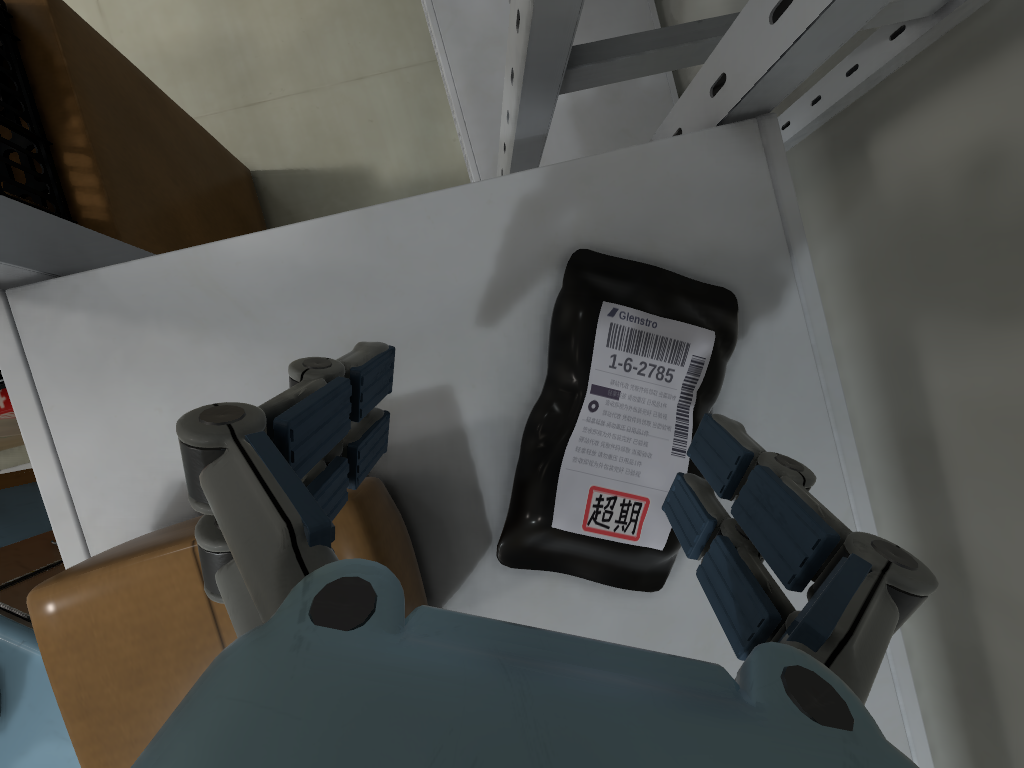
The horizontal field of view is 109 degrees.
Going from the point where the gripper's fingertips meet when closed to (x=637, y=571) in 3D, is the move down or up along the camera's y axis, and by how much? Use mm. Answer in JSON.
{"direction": "down", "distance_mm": 95}

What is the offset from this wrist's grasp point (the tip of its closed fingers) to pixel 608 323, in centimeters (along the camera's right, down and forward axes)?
(4.3, -5.3, 5.2)

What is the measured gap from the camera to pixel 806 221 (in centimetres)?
66.2

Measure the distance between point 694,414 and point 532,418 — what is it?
0.09m

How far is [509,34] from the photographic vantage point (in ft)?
0.99

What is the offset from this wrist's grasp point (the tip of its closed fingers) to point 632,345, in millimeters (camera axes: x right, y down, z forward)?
(57, -41, 55)

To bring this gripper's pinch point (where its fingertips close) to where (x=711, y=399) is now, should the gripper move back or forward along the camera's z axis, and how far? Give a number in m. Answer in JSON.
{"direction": "forward", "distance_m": 0.068}

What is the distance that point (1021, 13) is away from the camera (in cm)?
38.1

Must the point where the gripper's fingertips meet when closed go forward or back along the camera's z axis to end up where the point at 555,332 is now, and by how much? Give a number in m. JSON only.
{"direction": "forward", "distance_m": 0.062}

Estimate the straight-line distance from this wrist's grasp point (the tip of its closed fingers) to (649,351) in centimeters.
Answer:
9.5

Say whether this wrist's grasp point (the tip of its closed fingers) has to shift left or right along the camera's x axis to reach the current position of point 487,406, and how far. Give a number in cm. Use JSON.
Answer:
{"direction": "left", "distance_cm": 2.6}

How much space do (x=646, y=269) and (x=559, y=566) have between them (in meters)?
0.19

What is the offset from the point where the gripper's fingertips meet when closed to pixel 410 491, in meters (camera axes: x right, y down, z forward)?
(-0.073, 0.047, 0.077)

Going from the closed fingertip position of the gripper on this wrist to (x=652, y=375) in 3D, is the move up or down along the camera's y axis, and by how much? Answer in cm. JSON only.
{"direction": "up", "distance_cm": 2.4}

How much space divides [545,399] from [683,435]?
0.08 metres

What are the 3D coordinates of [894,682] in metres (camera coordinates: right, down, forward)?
(0.271, 0.212, 0.257)

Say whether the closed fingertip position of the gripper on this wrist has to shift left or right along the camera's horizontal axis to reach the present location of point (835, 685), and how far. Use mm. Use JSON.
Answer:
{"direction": "right", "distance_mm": 34}

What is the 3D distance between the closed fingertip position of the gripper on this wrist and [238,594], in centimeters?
10.1

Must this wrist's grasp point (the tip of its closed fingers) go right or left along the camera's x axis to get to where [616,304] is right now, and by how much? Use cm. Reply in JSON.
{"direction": "right", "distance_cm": 4.8}

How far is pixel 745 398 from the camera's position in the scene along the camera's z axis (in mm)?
243
